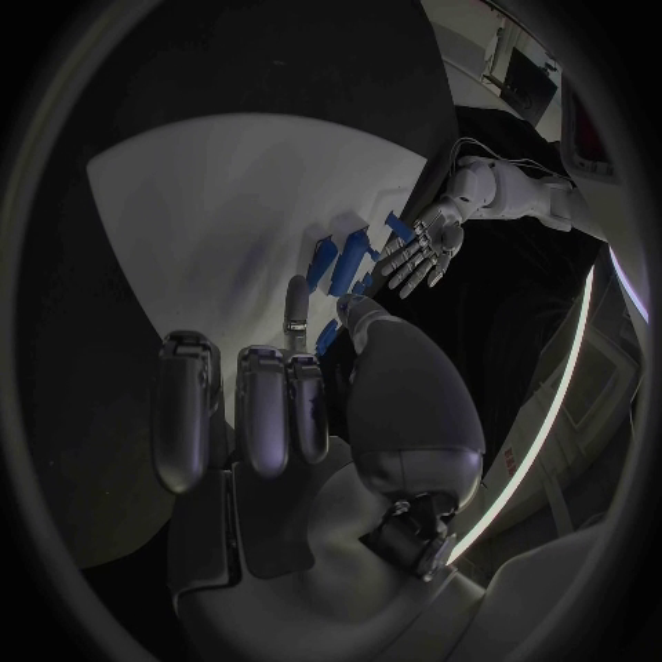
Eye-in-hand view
The camera is separated from the spot at <309, 181> by 4.1 in.
Relative to the camera, the spot at <221, 258> sits at a depth of 3.6 in.
The spot at <418, 253> lies at roughly 13.6 in from the camera.
From where the picture was taken, the spot at <186, 273> is about 3.0 in away.
The distance from the camera to the spot at <464, 167> is 10.0 in.
